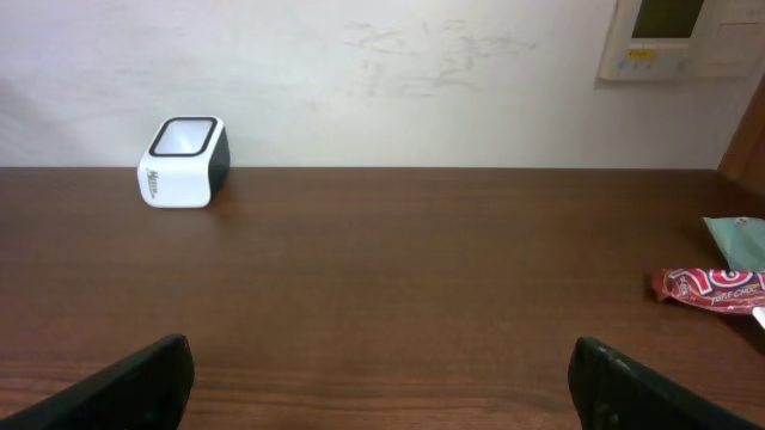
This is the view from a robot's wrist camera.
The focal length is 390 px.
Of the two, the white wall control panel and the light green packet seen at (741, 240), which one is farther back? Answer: the white wall control panel
